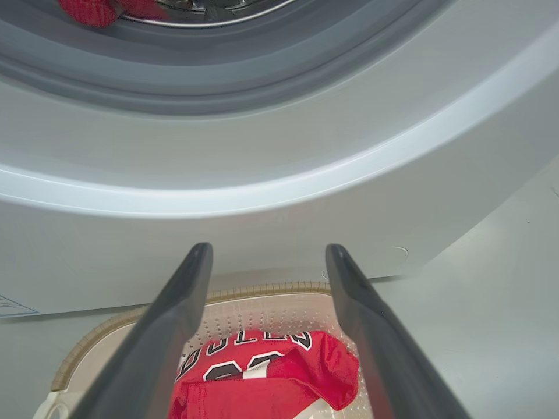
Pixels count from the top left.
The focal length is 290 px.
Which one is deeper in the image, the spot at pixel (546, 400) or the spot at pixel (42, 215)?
The spot at pixel (546, 400)

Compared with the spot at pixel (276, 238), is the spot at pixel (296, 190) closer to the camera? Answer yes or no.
Yes

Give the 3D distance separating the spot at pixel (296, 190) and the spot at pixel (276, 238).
2.5 in

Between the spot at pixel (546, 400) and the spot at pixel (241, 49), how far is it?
20.9 in

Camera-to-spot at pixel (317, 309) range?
11.3 in

